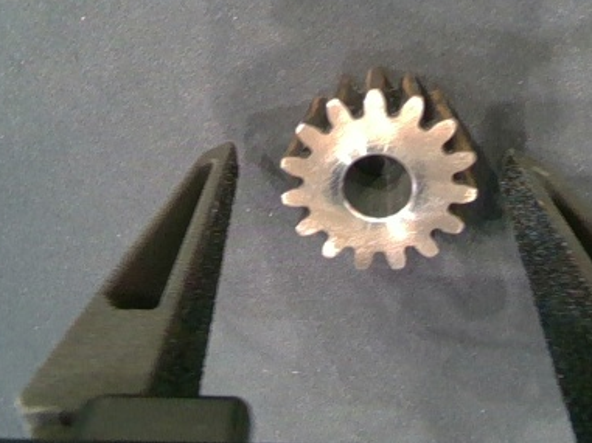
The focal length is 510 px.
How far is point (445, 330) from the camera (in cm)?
15.3
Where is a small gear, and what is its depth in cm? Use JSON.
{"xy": [406, 181], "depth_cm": 11.9}
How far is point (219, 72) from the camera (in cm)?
12.9
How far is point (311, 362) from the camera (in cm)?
16.3
